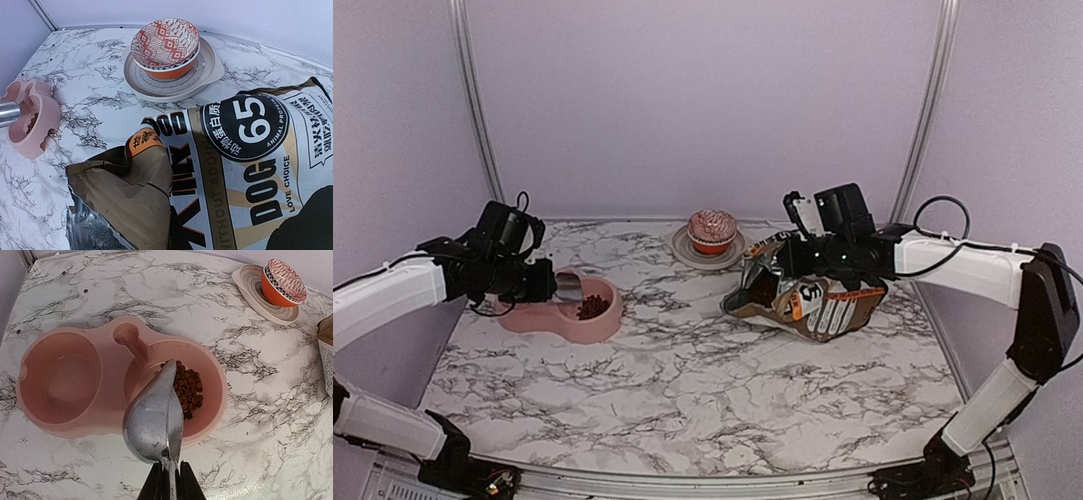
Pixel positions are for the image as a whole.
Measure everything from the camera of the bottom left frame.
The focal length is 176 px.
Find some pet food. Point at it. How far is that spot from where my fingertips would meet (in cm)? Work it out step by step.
Where the fingertips would meet: at (171, 469), depth ≈ 9.3 cm
Pet food: at (188, 388), depth ≈ 24.6 cm
Forward = object depth - fingertip depth = 24.6 - 9.3 = 15.3 cm
Right of the fingertips ≈ 2.6 cm
Down from the fingertips ≈ -3.9 cm
Distance = √(forward² + right² + down²) = √(15.3² + 2.6² + (-3.9)²) = 16.0 cm
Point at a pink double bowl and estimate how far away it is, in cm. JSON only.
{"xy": [62, 422], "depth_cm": 18.0}
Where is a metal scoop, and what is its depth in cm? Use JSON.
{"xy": [153, 422], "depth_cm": 9.8}
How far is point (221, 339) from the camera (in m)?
0.300
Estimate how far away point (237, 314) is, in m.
0.325
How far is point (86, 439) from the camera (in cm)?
22.1
